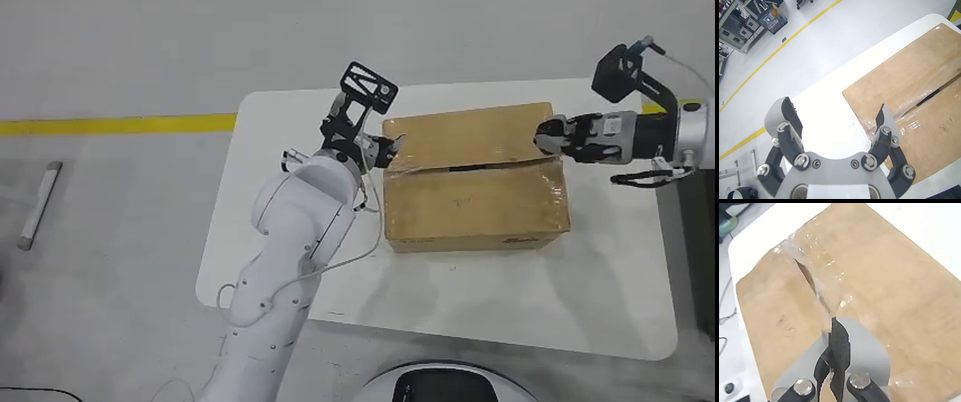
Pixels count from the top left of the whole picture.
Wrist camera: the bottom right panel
Quick one: depth of the box at column 909, row 300, in mm?
~203 millimeters.
Quick one: depth of the spot at column 955, row 260, in mm?
~379 millimeters.
Quick one: depth of the spot at column 769, row 225, in mm?
~693 millimeters.
Quick one: depth of the spot at column 727, row 291, in mm?
~1715 millimeters.
Quick one: depth of the spot at column 908, row 229, in mm?
~456 millimeters.
Quick one: depth of the spot at column 734, row 380, in mm?
~788 millimeters.
camera to the spot at column 814, row 286 distance pls
Measure in mm.
~268 millimeters.
